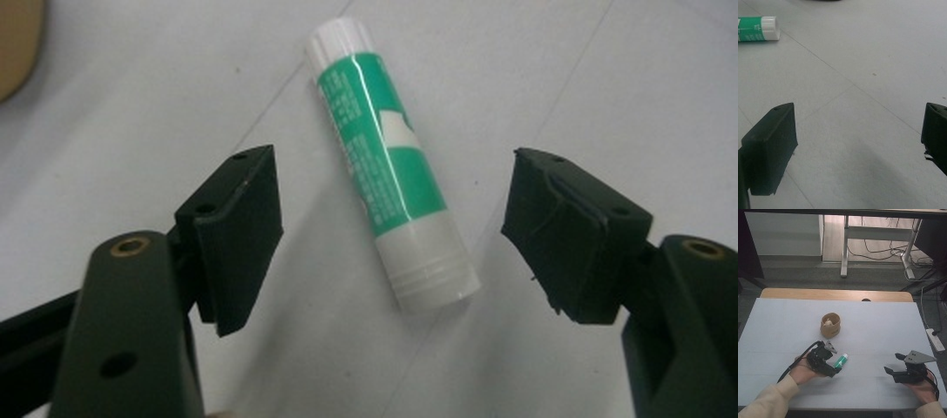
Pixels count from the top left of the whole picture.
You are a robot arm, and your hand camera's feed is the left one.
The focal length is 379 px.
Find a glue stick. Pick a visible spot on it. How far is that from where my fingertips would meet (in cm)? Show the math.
Where the fingertips would meet: pixel (385, 192), depth ≈ 10.8 cm
Glue stick: pixel (391, 164), depth ≈ 11.1 cm
Ahead = object depth - fingertip depth = 11.1 - 10.8 = 0.3 cm
Right of the fingertips ≈ 0.2 cm
Down from the fingertips ≈ -0.9 cm
Total distance = sqrt(ahead^2 + right^2 + down^2) = sqrt(0.3^2 + 0.2^2 + (-0.9)^2) = 1.0 cm
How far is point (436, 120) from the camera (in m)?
0.14
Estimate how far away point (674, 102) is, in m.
0.15
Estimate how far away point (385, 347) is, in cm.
12.5
